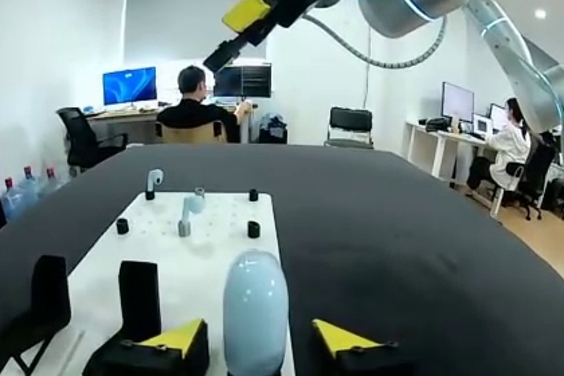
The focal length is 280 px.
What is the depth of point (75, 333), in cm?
13.0
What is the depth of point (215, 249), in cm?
22.4
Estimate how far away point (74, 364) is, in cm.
11.1
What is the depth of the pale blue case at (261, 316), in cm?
9.5
